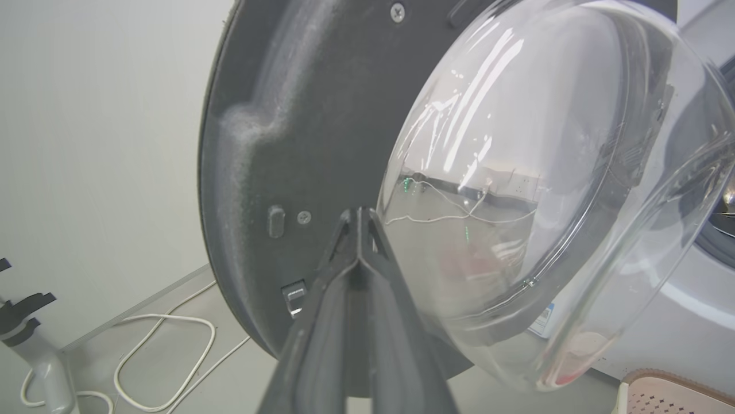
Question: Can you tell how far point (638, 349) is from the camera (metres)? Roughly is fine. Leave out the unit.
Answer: 0.45

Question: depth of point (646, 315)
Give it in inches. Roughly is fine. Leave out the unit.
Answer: 17

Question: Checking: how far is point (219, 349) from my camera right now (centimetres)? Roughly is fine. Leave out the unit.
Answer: 68

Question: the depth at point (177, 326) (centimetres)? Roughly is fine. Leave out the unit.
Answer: 76

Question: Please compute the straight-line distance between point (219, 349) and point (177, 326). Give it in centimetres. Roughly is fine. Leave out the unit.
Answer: 18

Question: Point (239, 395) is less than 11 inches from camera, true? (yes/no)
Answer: No.

